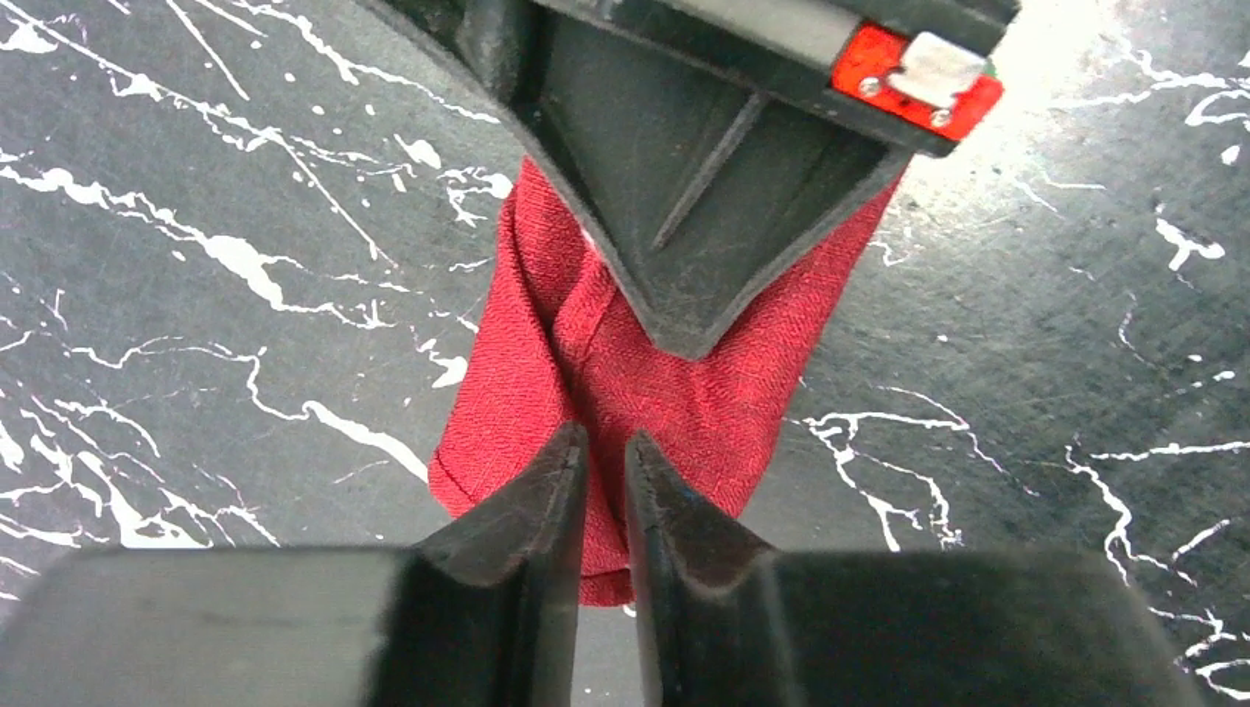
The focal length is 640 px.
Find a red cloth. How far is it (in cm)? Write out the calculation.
Position in the image: (566, 364)
Opposite edges: (492, 282), (781, 415)
Apparent size = sqrt((781 - 492)**2 + (415 - 282)**2) = 318 px
Real size ~ 7.7 cm
Depth = focal length * real size / apparent size = 640 * 7.7 / 318 = 15.5 cm
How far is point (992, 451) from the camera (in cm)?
17.0
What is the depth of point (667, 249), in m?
0.129
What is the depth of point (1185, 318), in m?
0.150
